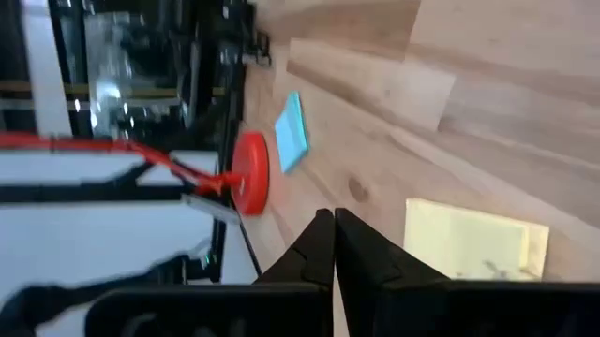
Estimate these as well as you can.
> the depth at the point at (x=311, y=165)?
About 34.5 centimeters from the camera.
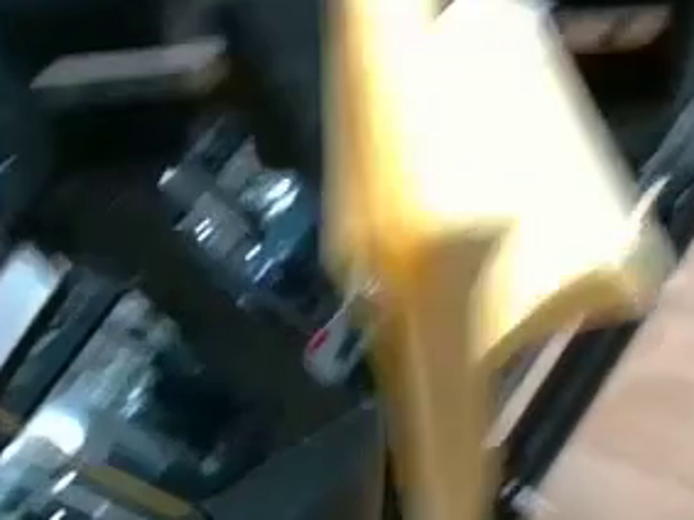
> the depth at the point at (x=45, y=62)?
About 23.8 centimeters from the camera.
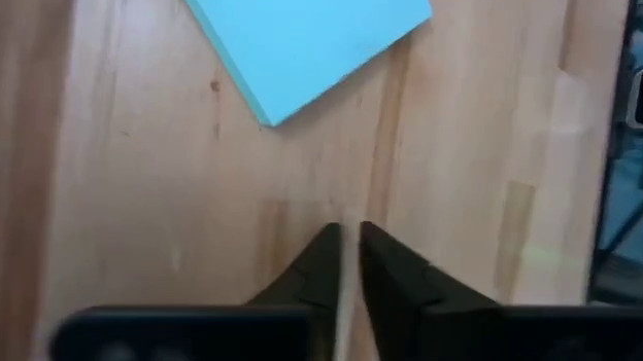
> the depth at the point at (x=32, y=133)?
About 7.1 centimeters from the camera.
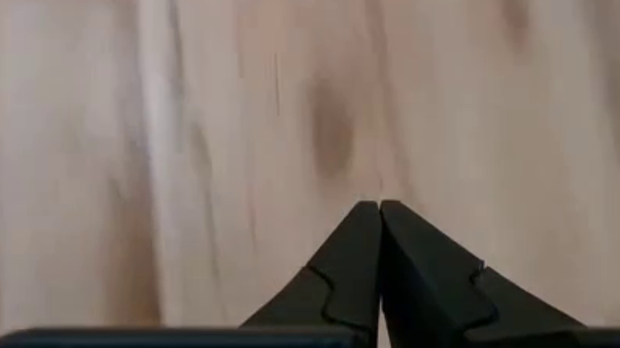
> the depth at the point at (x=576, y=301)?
About 22.1 centimeters from the camera.
